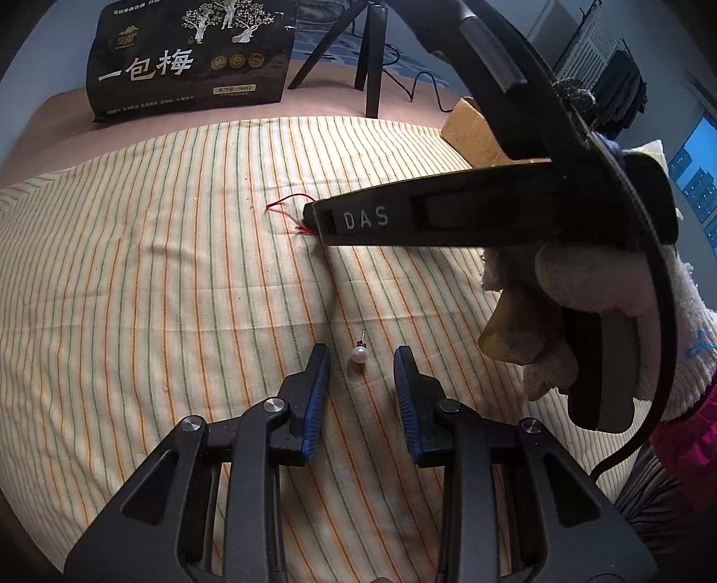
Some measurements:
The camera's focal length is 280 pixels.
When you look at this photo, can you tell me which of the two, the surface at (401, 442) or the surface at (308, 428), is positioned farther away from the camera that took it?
the surface at (401, 442)
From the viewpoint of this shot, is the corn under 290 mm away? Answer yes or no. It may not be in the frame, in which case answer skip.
skip
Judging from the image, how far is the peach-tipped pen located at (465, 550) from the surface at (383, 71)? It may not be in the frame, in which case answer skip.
skip
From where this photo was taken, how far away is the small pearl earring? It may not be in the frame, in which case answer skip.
131 mm
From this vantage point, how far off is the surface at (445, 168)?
261 mm
